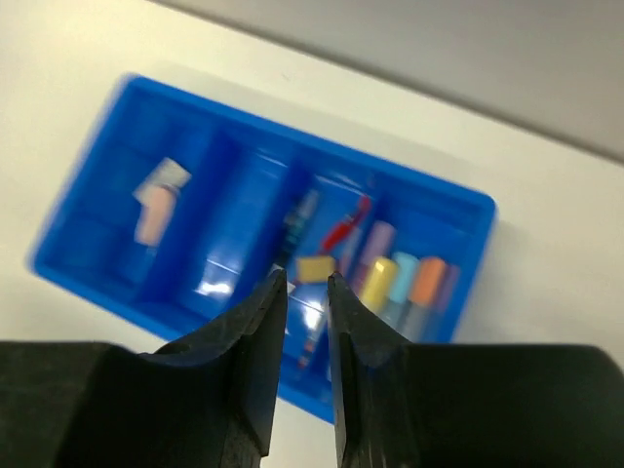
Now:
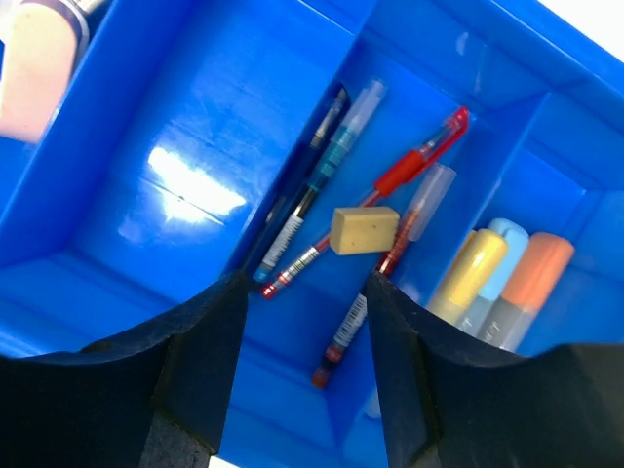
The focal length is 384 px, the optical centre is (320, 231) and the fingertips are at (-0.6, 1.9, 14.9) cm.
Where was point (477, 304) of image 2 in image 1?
[390, 306]
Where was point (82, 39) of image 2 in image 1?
[178, 198]
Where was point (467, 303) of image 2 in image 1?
[382, 306]
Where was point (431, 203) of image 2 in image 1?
[352, 248]
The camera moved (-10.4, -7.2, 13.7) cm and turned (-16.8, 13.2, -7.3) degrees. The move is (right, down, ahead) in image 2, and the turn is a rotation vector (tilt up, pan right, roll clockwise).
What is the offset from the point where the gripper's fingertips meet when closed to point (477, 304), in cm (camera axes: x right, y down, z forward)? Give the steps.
Same point in image 1: (390, 306)
Lens distortion: small
Corrected for the turn = (390, 306) rotated by (16.8, -13.2, 7.3) degrees = (297, 194)
Disparity in x = 297 − 477 = -180 px
Pixels from centre = 297 − 320 = -23 px
Depth = (focal length × move right − pixels from centre × move ahead) / disparity = (384 × (-10.4) − (-23) × 13.7) / (-180) = (-3993.6 − (-315.1)) / (-180) = -3678.5 / (-180) = 20.4 cm
Right of the camera = (x − centre x) × depth / focal length = (477 − 320) × 20.4 / 384 = 8.3 cm
Down from the camera = (y − centre y) × depth / focal length = (304 − 231) × 20.4 / 384 = 3.9 cm
From the fingertips = (right, down, depth) − fingertips = (8.3, 3.9, 20.4) − (-0.6, 1.9, 14.9) = (8.9, 2.0, 5.5) cm
Between the fingers? no
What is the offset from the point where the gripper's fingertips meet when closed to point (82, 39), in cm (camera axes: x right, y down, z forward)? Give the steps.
Same point in image 1: (178, 198)
Lens distortion: small, but the point shifts too little to triangulate reliably
Depth ≈ 15.3 cm
Right of the camera ≈ -9.6 cm
Down from the camera ≈ -7.8 cm
From the fingertips = (right, down, depth) − fingertips = (-9.6, -7.8, 15.3) − (-0.6, 1.9, 14.9) = (-9.0, -9.7, 0.4) cm
Between the fingers? no
